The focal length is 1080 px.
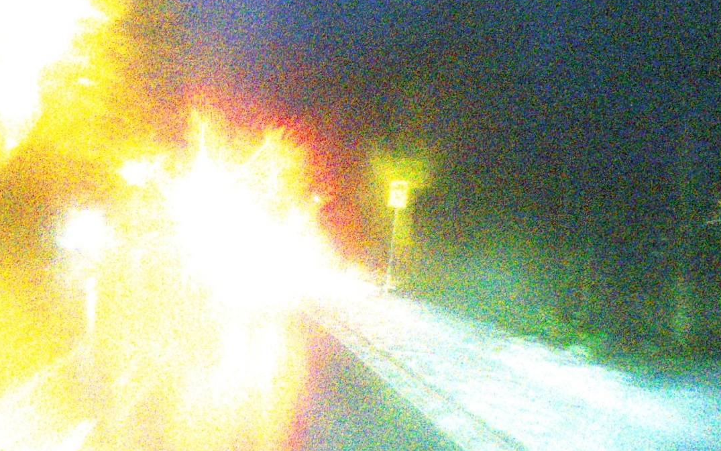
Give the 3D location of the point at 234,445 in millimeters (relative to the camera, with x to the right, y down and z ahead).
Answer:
(-976, 1622, 8323)

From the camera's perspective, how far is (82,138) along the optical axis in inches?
2152

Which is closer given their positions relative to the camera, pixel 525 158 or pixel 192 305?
pixel 192 305

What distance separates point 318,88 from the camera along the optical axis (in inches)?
1857

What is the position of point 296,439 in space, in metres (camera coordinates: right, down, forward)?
(-0.52, 1.64, 8.67)

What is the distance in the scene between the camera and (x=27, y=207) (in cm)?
3754

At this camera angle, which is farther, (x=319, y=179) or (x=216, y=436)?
(x=319, y=179)

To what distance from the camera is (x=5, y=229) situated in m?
36.8

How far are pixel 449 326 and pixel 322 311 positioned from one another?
5.56 meters

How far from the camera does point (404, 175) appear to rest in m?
26.7

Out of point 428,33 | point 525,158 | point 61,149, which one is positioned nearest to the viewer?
point 525,158

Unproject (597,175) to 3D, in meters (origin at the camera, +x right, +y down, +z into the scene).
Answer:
(6.36, -1.27, 29.90)

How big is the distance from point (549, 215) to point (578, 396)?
539 inches

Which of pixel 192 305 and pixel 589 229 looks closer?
pixel 192 305

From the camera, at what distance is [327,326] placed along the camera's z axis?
2053cm

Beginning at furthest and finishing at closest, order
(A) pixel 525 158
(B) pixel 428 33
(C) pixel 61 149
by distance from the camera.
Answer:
(C) pixel 61 149 → (B) pixel 428 33 → (A) pixel 525 158

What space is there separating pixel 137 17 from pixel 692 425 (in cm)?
2958

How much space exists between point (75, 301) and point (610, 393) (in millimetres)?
49616

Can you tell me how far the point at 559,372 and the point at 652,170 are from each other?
9.92m

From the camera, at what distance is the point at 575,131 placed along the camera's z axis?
30403 millimetres

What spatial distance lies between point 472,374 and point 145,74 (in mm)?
33729

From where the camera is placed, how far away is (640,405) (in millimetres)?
10273

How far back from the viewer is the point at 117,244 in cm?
5773
